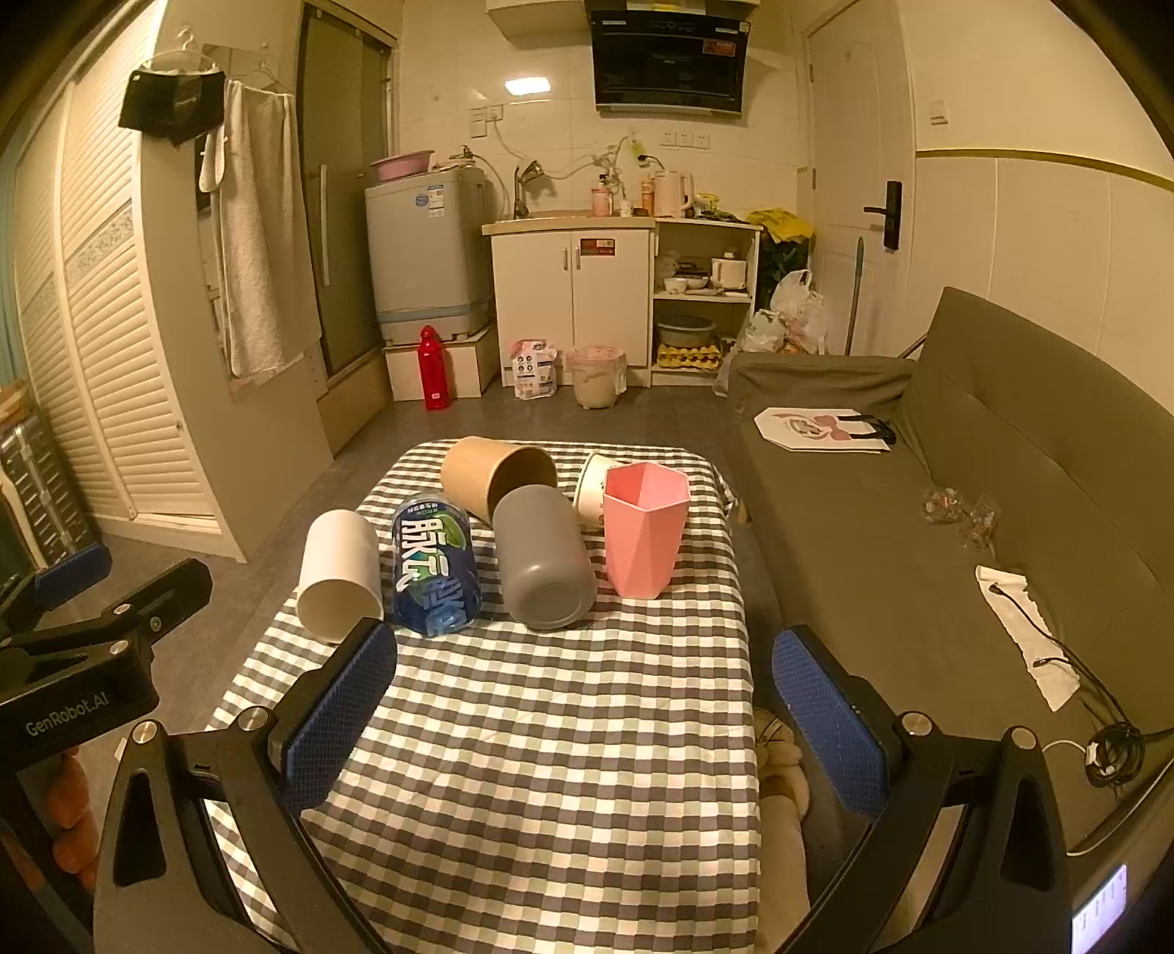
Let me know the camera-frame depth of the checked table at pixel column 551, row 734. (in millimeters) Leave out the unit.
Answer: 258
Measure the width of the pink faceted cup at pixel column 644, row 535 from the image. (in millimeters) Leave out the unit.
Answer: 57
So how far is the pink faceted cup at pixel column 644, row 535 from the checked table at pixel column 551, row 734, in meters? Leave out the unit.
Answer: 0.149
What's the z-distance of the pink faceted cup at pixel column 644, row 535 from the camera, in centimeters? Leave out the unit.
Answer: 31.1
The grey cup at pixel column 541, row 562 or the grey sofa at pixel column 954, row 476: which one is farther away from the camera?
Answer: grey sofa
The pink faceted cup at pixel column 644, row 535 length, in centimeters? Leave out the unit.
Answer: 10.8
